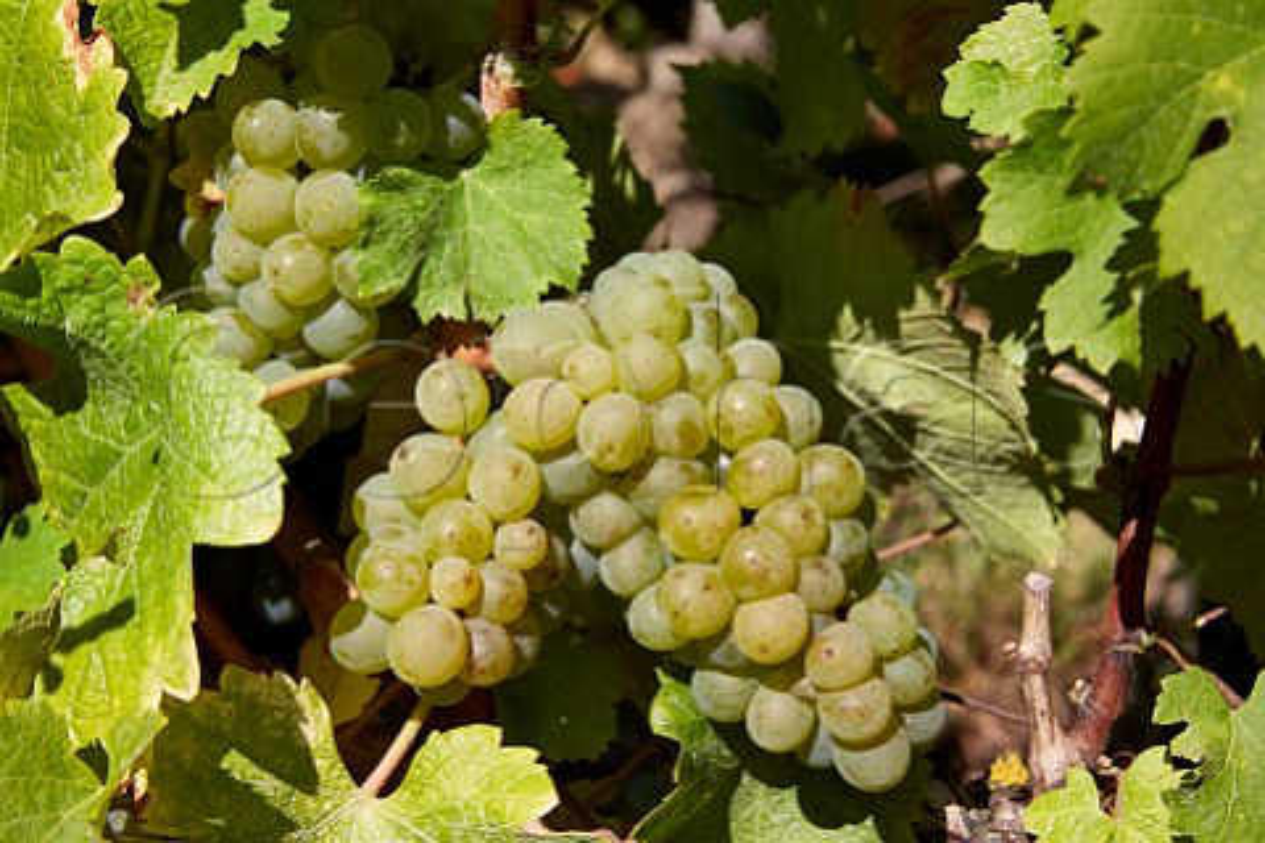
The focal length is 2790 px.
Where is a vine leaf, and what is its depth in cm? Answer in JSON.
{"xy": [480, 227], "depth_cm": 53.0}
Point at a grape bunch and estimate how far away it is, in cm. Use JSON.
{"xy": [649, 525], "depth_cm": 51.5}
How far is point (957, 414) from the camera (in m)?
0.601
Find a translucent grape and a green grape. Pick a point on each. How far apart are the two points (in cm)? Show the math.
Translucent grape: pixel (428, 646), depth ≈ 50.4 cm
Green grape: pixel (538, 341), depth ≈ 51.4 cm
Difference in the image plane ≈ 5.9 cm
Depth difference = 51.4 - 50.4 = 1.0 cm
Total distance = √(difference in the image plane² + depth difference²) = √(5.9² + 1.0²) = 6.0 cm
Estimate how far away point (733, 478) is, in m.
0.511
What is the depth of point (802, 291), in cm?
60.9
